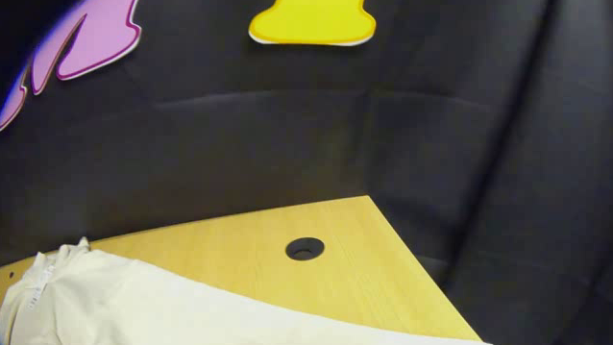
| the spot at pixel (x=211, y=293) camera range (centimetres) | 33.5 |
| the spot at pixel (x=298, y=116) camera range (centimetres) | 46.0 |
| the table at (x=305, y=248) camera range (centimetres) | 41.0 |
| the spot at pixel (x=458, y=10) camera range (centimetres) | 39.8 |
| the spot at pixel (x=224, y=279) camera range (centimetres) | 36.1 |
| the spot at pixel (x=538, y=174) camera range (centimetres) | 40.8 |
